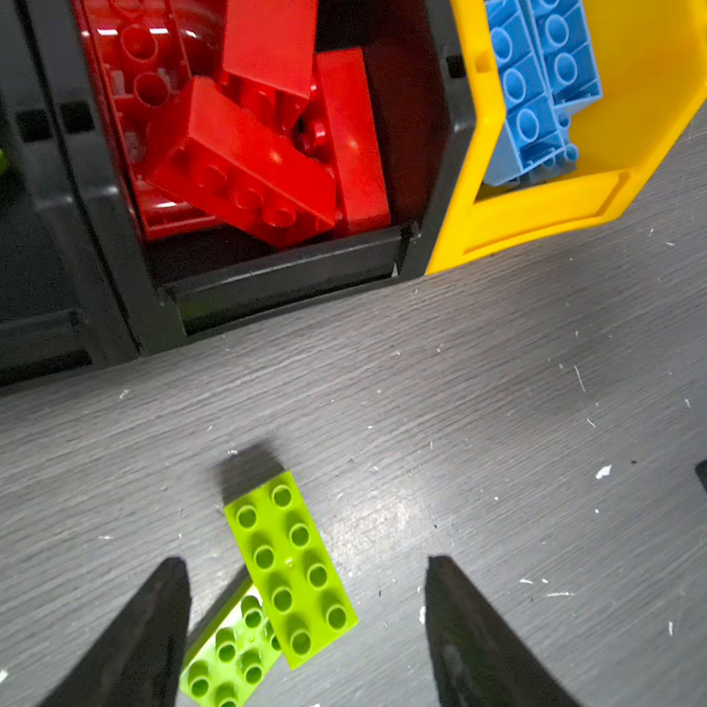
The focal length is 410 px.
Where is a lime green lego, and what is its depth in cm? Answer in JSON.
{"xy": [290, 565], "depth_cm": 16.5}
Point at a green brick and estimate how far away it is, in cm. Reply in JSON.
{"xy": [233, 654], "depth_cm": 17.6}
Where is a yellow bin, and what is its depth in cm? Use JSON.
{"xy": [656, 47], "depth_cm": 17.4}
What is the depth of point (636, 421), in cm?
25.8
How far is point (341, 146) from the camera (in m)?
0.161
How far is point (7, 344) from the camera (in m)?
0.125
